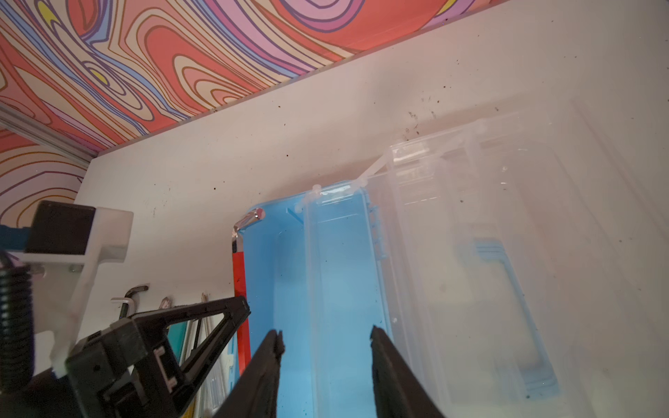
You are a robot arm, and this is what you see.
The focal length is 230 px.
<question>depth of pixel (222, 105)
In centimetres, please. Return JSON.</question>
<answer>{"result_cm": 55.2}</answer>
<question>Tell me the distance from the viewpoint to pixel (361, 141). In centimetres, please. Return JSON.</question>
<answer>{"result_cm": 35.7}</answer>
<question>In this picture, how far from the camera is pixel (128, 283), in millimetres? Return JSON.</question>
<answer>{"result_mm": 419}</answer>
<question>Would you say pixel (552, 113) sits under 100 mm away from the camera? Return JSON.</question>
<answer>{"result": false}</answer>
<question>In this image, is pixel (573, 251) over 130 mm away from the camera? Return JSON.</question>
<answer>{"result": true}</answer>
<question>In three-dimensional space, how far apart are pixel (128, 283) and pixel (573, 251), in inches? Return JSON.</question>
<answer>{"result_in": 24.6}</answer>
